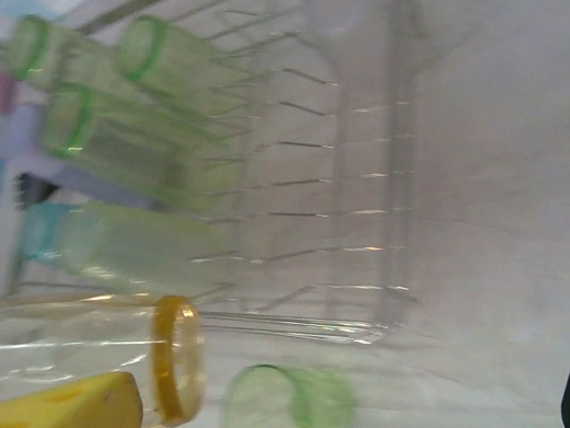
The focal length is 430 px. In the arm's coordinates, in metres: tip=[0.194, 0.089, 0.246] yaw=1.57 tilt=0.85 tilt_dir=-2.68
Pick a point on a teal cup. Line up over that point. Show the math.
Teal cup: at (66, 242)
Spot straight below the gripper: (505, 365)
Error right in the picture ≈ -0.297 m
Error up in the picture ≈ 0.095 m
Picture right, in the arm's axes = (cos(yaw), sin(yaw)) = (cos(1.57), sin(1.57)) = (0.001, 1.000)
Picture up, in the arm's axes = (-sin(yaw), cos(yaw)) = (-1.000, 0.001)
Move = error right * picture right + error up * picture up = -0.297 * (0.001, 1.000) + 0.095 * (-1.000, 0.001) = (-0.095, -0.297) m
Goal = tip + move = (0.194, 0.089) + (-0.095, -0.297) = (0.099, -0.208) m
Length of the move = sqrt((-0.095)^2 + (-0.297)^2) = 0.312 m
Lined up before the move (within 0.02 m)? 0.312 >= 0.02, so no
